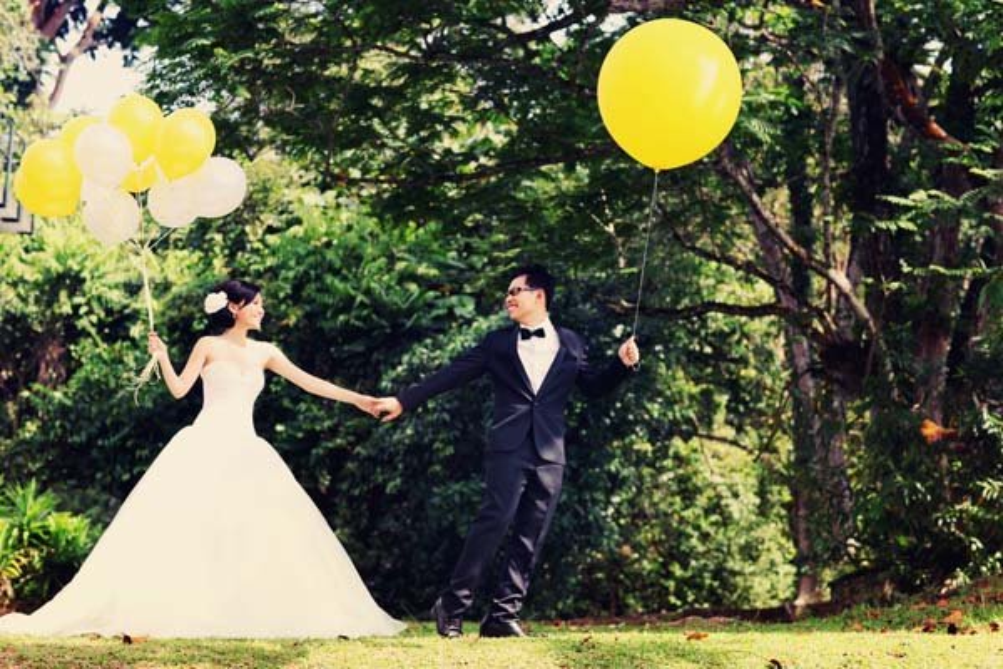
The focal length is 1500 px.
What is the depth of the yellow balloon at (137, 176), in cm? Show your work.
Opposite edges: (154, 162), (127, 192)
Physical size ≈ 23.7 cm
Size in pixels = √((154 − 127)² + (192 − 162)²) = 40 px
Distance from the camera = focal length × physical size ÷ size in pixels = 1500 × 23.7 ÷ 40 = 888.8 cm
